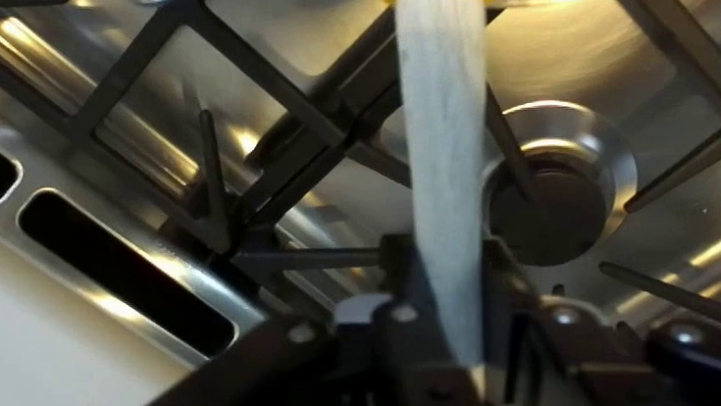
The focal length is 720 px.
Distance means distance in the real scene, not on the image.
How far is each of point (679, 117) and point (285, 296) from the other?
25.0 centimetres

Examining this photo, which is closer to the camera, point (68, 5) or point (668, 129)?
point (68, 5)

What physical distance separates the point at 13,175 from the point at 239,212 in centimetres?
12.4

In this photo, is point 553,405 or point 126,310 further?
point 126,310

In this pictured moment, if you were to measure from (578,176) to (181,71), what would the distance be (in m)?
0.233

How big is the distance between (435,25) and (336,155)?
0.228 m

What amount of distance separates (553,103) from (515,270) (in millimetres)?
295

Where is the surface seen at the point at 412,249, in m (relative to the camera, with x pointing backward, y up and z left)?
(-0.159, -0.010, -0.011)

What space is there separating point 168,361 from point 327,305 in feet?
0.335

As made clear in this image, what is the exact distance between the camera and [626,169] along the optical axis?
438 millimetres

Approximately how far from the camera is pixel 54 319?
1.293 feet

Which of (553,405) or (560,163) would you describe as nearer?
(553,405)

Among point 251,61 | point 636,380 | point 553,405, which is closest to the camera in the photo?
point 636,380

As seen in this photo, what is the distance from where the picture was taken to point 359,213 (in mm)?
453

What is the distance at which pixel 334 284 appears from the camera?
44.3 cm

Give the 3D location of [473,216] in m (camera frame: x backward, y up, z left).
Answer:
(-0.164, -0.003, -0.025)

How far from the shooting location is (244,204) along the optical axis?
0.416 metres

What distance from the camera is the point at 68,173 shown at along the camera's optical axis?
0.378 metres

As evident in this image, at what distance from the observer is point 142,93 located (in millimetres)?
406

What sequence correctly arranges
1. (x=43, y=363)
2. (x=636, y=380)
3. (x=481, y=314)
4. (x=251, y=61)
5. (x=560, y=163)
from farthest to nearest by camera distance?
(x=560, y=163) > (x=43, y=363) > (x=251, y=61) > (x=481, y=314) > (x=636, y=380)

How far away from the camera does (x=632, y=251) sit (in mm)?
465

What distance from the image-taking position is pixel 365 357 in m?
0.123

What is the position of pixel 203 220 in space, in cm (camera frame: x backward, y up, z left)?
(-39.9, -1.0, 8.8)
